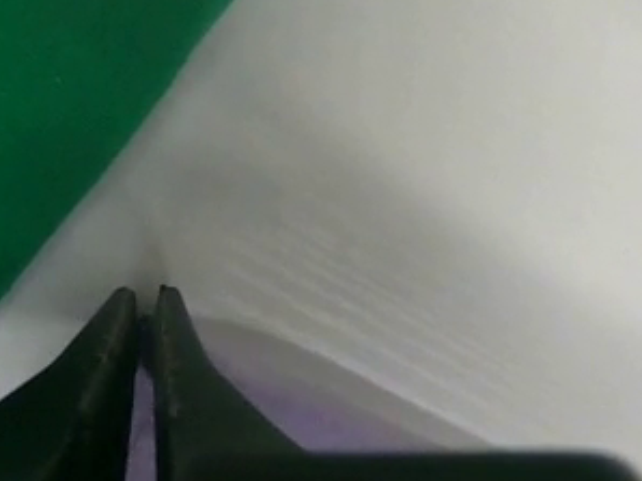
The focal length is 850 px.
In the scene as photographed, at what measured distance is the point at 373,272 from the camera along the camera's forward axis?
0.527 ft

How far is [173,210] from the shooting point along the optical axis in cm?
14.6

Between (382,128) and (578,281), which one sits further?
(578,281)

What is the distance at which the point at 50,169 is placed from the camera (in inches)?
4.79

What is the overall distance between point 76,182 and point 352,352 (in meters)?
0.065

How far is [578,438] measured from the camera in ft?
0.611

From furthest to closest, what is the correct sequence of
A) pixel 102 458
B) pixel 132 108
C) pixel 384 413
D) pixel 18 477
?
pixel 384 413 → pixel 132 108 → pixel 102 458 → pixel 18 477

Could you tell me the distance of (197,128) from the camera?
14.2 cm

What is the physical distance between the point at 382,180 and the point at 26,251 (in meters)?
0.064

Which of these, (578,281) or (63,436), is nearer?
(63,436)

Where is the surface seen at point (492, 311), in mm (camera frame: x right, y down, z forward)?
(32, 13, 171)

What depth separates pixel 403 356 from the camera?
0.168 meters

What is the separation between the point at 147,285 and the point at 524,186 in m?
0.072

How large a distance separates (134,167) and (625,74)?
0.090m

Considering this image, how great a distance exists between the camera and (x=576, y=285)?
17.4cm

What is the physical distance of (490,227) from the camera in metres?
0.165

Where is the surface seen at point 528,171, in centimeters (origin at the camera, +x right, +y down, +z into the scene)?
(3.8, -1.3, 16.4)

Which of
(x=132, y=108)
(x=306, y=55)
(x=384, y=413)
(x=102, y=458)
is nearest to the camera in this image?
(x=102, y=458)

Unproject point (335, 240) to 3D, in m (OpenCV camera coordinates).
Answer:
(0.002, 0.000, 0.156)

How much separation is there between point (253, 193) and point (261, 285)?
0.018 metres

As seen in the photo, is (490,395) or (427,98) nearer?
(427,98)

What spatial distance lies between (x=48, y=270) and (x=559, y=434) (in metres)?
0.109

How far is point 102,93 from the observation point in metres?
0.119
